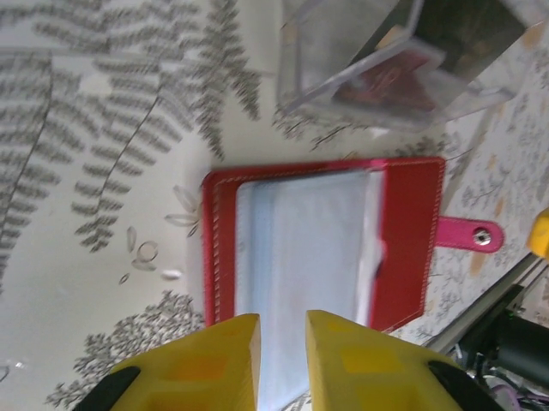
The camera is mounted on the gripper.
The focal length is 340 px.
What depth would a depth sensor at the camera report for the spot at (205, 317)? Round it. The z-distance from the camera to the spot at (205, 317) is 5 inches.
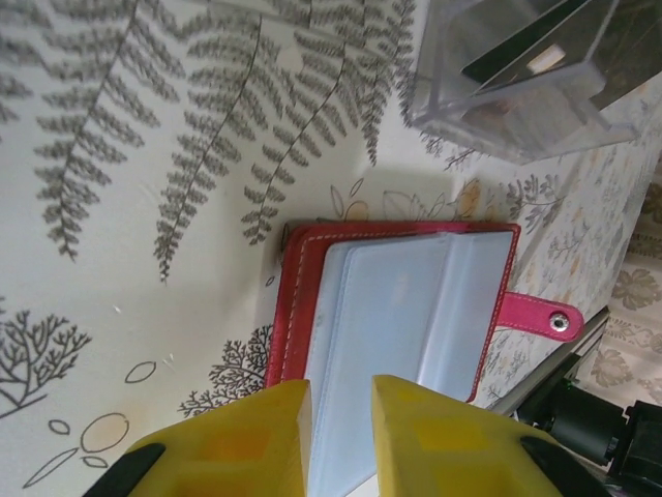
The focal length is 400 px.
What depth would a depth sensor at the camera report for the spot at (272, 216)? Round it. The z-distance from the camera to the spot at (272, 216) is 4 inches.
